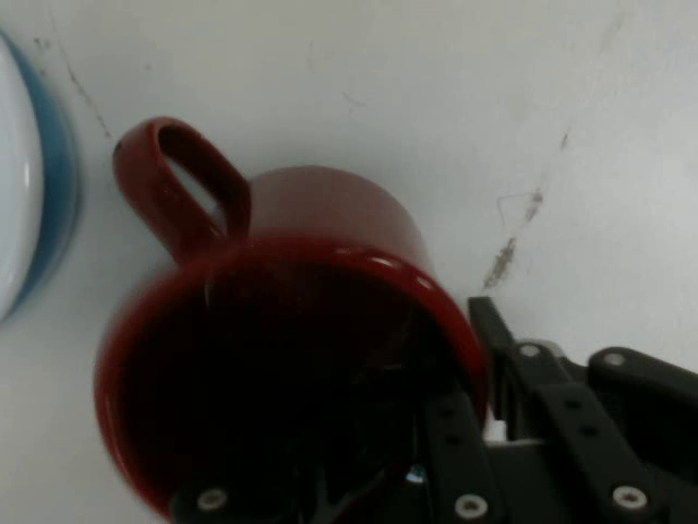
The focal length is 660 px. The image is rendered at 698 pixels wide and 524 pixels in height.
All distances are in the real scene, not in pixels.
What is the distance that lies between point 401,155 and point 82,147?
121mm

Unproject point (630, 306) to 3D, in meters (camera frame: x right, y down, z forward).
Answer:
(0.107, 0.017, 0.252)

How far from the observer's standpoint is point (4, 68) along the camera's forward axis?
0.19 metres

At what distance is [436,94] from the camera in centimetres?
24.2

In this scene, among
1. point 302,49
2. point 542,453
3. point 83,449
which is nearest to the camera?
point 542,453

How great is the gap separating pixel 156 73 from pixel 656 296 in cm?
20.5

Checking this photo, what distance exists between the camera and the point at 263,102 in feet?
0.81

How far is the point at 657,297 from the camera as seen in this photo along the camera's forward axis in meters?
0.25

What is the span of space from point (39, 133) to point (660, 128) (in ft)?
0.69

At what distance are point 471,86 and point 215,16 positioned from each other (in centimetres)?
9.7

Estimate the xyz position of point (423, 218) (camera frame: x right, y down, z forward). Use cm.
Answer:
(2.8, -1.6, 25.1)

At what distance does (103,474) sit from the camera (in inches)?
10.84

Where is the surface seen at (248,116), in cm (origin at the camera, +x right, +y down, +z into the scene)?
(-3.8, -5.4, 24.8)

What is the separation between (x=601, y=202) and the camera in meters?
0.25

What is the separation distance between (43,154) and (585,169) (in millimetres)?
185

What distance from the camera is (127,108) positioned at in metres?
0.25

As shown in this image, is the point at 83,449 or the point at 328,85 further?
the point at 83,449

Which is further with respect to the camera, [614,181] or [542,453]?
[614,181]

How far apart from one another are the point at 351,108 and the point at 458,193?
0.05 meters

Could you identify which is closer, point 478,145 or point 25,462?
point 478,145

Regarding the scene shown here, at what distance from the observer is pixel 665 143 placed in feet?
0.79

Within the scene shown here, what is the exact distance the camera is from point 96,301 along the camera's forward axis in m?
0.26

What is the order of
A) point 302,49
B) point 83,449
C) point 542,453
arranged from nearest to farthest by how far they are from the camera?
point 542,453 → point 302,49 → point 83,449
